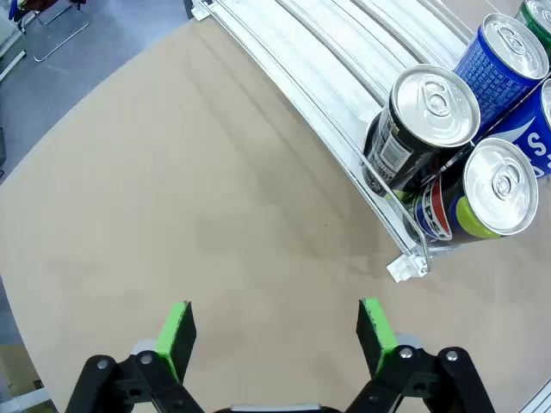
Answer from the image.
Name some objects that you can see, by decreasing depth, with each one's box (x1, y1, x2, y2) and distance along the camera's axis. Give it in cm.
1. white metal rack: [193, 0, 473, 281]; 28.3 cm
2. black soda can: [362, 65, 480, 197]; 14.3 cm
3. blue soda can: [488, 80, 551, 178]; 13.4 cm
4. black soda can: [407, 139, 538, 246]; 13.1 cm
5. blue soda can: [454, 14, 549, 135]; 12.5 cm

